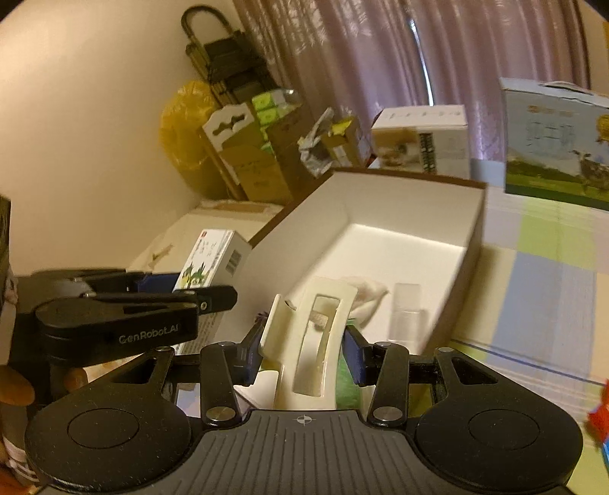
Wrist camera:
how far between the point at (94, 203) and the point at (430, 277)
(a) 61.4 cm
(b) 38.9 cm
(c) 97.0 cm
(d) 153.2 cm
(d) 153.2 cm
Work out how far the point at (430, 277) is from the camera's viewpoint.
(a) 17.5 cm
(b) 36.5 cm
(b) 36.5 cm
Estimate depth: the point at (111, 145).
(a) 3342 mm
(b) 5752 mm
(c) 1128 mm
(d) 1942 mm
(c) 1128 mm
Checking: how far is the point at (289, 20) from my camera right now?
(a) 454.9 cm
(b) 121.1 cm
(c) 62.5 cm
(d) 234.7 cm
(b) 121.1 cm
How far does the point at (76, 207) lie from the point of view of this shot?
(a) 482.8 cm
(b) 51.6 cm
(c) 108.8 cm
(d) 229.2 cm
(c) 108.8 cm
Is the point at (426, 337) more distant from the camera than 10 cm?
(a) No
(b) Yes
(b) Yes
